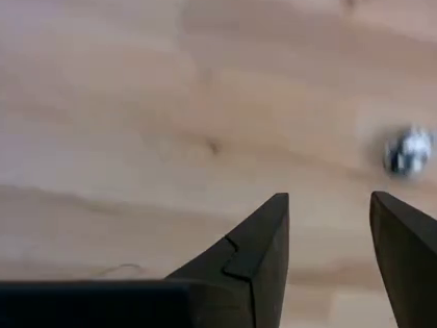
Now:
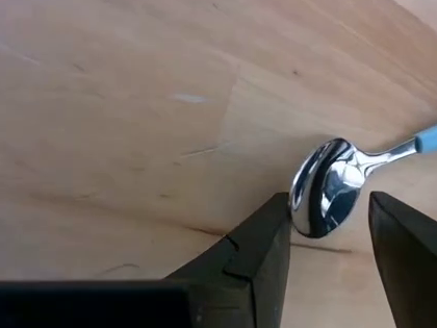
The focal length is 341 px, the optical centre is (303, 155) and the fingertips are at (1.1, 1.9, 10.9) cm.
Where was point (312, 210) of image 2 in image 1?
[396, 164]
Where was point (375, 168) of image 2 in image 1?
out of view
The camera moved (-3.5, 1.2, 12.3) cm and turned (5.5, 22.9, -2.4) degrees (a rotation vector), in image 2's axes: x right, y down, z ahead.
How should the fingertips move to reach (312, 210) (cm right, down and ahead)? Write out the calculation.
Same point in image 1: (396, 164)
Lens distortion: small
With the camera's turn undone = (396, 164) rotated by (-5.5, -22.9, 2.4) degrees = (256, 198)
Disparity in x = 256 - 312 = -56 px
Pixels from centre = 256 - 303 = -47 px
Depth = (focal length × move right - pixels from centre × move ahead) / disparity = (341 × (-3.5) - (-47) × 12.3) / (-56) = (-1193.5 - (-578.1)) / (-56) = -615.4 / (-56) = 11.0 cm
Right of the camera = (x - centre x) × depth / focal length = (312 - 303) × 11.0 / 341 = 0.3 cm
Down from the camera = (y - centre y) × depth / focal length = (210 - 155) × 11.0 / 341 = 1.8 cm
From the fingertips = (right, down, depth) - fingertips = (0.3, 1.8, 11.0) - (1.1, 1.9, 10.9) = (-0.8, -0.1, 0.1) cm
Between the fingers? yes
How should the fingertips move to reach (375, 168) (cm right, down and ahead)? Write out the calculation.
Same point in image 1: out of view, so can't triangulate
Estimated depth ≈ 14.1 cm
Right of the camera = (x - centre x) × depth / focal length = (375 - 303) × 14.1 / 341 = 3.0 cm
Down from the camera = (y - centre y) × depth / focal length = (168 - 155) × 14.1 / 341 = 0.5 cm
From the fingertips = (right, down, depth) - fingertips = (3.0, 0.5, 14.1) - (1.1, 1.9, 10.9) = (1.9, -1.4, 3.2) cm
Between the fingers? no
